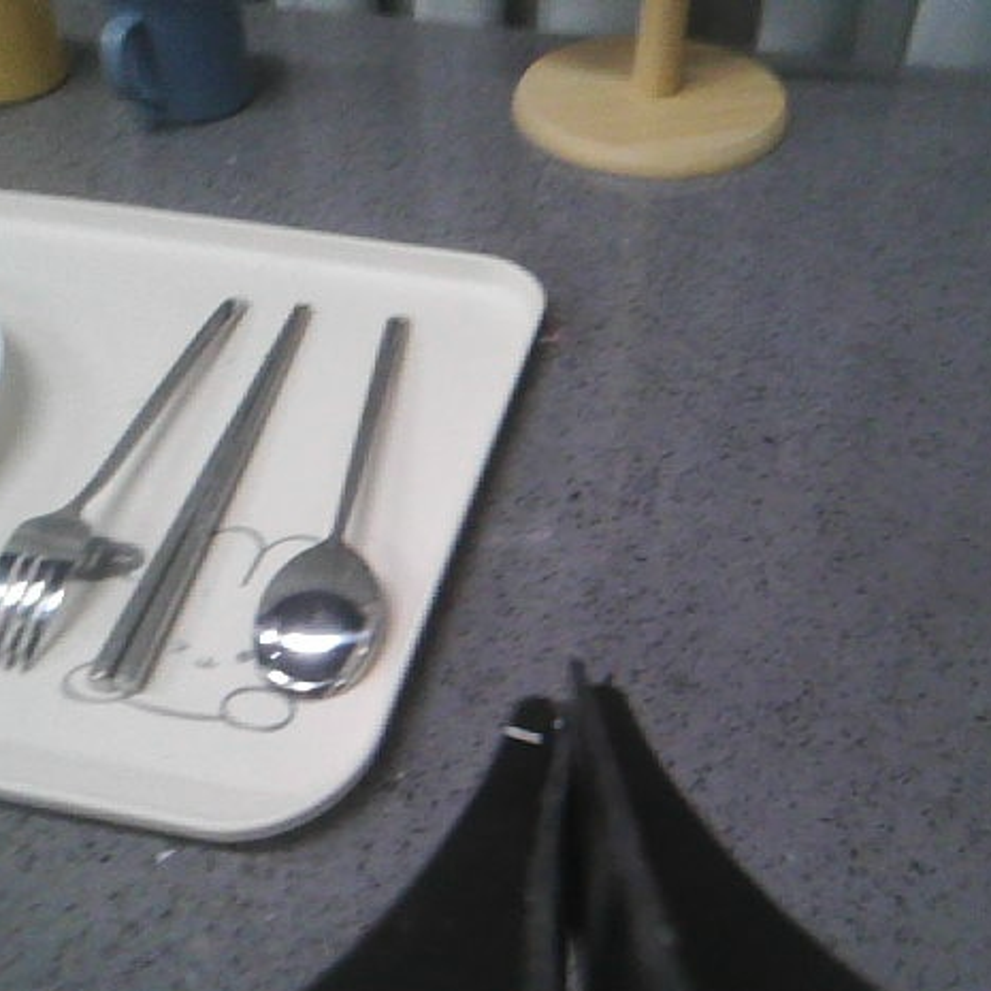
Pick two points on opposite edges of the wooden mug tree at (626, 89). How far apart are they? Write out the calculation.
True span ~ 14.6 cm
Opposite edges: (516, 89), (785, 89)
Span in pixels = 785 - 516 = 269 px
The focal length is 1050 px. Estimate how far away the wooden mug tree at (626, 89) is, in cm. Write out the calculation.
Distance from the camera = focal length * true span / span in pixels = 1050 * 14.6 / 269 = 57.0 cm
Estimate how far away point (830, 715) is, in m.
0.297
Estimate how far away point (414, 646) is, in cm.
29.7
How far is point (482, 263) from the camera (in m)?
0.441
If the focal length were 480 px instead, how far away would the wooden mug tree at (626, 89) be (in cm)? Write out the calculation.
Distance from the camera = focal length * true span / span in pixels = 480 * 14.6 / 269 = 26.1 cm
